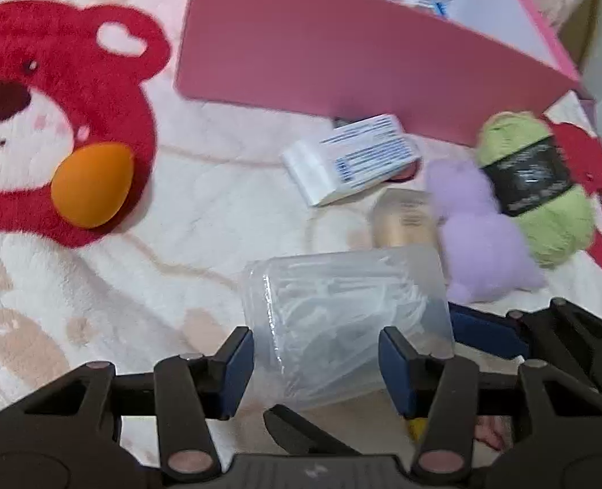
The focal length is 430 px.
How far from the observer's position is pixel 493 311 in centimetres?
26.8

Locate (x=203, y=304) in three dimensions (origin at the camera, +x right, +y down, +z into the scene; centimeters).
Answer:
(-5.0, 3.0, 21.4)

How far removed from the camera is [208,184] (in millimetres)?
246

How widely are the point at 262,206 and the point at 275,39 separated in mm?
100

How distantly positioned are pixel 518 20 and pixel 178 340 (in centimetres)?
38.5

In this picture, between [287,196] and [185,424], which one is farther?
[287,196]

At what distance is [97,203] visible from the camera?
194mm

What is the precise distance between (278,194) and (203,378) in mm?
173

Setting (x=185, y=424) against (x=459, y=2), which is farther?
(x=459, y=2)

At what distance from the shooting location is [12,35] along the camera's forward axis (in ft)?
0.765

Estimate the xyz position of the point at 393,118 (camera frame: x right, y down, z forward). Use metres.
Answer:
(0.067, -0.092, 0.298)

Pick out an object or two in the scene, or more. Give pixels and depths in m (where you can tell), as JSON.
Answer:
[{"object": "stiff pink box", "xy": [366, 63], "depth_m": 0.253}, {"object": "clear plastic box", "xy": [343, 309]}, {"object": "smooth egg-shaped orange sponge", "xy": [94, 183], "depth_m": 0.192}]

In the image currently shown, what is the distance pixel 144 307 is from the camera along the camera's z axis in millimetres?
202

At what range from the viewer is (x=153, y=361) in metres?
0.192

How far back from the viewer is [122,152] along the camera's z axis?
209mm

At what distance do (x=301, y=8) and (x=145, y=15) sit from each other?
0.148 metres

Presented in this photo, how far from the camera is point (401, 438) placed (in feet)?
0.698

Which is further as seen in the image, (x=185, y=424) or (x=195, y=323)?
(x=195, y=323)
